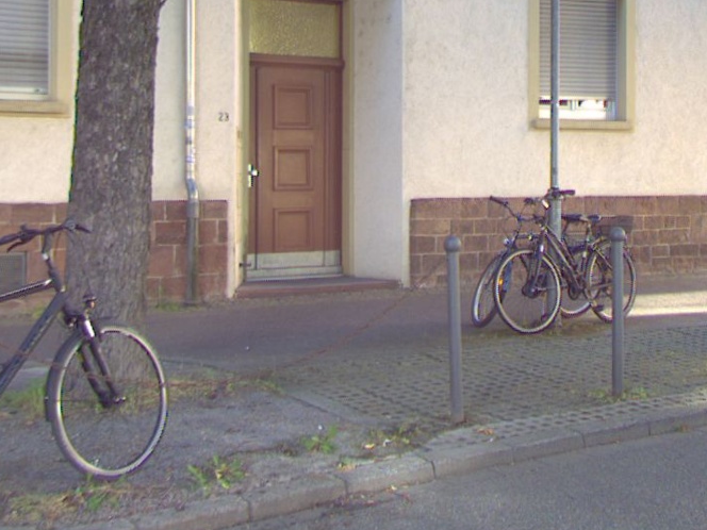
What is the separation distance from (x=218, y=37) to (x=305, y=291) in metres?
2.59

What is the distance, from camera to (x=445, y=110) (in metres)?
11.5

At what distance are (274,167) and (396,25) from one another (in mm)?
1998

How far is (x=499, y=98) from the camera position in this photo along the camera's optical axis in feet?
38.8

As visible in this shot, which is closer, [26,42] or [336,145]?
[26,42]

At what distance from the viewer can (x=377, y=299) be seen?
34.3 ft

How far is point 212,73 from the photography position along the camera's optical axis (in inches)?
406

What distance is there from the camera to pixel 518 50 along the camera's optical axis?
11.9 metres

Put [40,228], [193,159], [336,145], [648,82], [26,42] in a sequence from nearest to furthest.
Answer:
[40,228] → [26,42] → [193,159] → [336,145] → [648,82]

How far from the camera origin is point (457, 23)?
1155 centimetres

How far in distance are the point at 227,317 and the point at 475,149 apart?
3814mm

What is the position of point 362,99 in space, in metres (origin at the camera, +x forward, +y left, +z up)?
(11.65, -0.11, 1.77)

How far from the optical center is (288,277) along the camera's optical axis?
1139cm

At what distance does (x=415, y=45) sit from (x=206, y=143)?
8.59 feet

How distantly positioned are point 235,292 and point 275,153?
5.60 ft

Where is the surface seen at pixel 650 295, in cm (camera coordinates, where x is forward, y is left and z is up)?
(1105, -310, -30)

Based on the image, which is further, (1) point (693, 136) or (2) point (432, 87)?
(1) point (693, 136)

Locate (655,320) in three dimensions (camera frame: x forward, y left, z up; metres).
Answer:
(9.26, -2.64, -0.46)

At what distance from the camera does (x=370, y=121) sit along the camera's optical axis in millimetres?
11617

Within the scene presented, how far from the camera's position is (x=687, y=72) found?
1280 centimetres

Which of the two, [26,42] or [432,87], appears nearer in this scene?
[26,42]

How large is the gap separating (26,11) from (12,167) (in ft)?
4.52

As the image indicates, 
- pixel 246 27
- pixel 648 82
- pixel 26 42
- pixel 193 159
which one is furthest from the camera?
pixel 648 82
